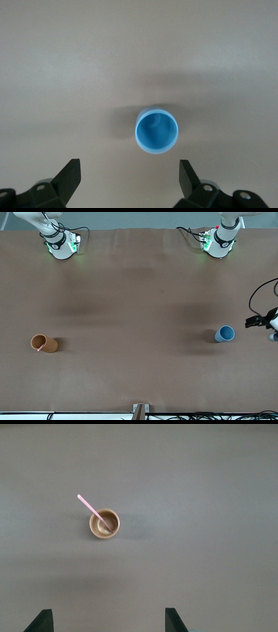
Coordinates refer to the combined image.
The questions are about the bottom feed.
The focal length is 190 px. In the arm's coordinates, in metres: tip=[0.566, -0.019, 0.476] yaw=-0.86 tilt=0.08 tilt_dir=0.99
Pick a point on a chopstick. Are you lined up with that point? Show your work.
Chopstick: pixel (93, 510)
Where the gripper would land: (120, 554)
Error right in the image ~ -0.066 m
Error up in the image ~ 0.129 m
Image right, in the arm's axes = (cos(yaw), sin(yaw)) = (cos(-0.86), sin(-0.86)) = (0.652, -0.758)
Image up, in the arm's axes = (-sin(yaw), cos(yaw)) = (0.758, 0.652)
Move = error right * image right + error up * image up = -0.066 * (0.652, -0.758) + 0.129 * (0.758, 0.652) = (0.055, 0.134) m
Target = tip + move = (0.566, -0.019) + (0.055, 0.134) = (0.621, 0.115) m
Distance to move = sqrt(0.055**2 + 0.134**2) = 0.145 m
Lined up (within 0.02 m)? 0.145 >= 0.02, so no
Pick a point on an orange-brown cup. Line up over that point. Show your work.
Orange-brown cup: pixel (102, 525)
Where the gripper would land: (120, 554)
Error right in the image ~ -0.051 m
Error up in the image ~ 0.095 m
Image right, in the arm's axes = (cos(yaw), sin(yaw)) = (cos(-0.86), sin(-0.86)) = (0.652, -0.758)
Image up, in the arm's axes = (-sin(yaw), cos(yaw)) = (0.758, 0.652)
Move = error right * image right + error up * image up = -0.051 * (0.652, -0.758) + 0.095 * (0.758, 0.652) = (0.039, 0.101) m
Target = tip + move = (0.566, -0.019) + (0.039, 0.101) = (0.605, 0.082) m
Distance to move = sqrt(0.039**2 + 0.101**2) = 0.108 m
Lined up to begin with (within 0.02 m)? 0.108 >= 0.02, so no
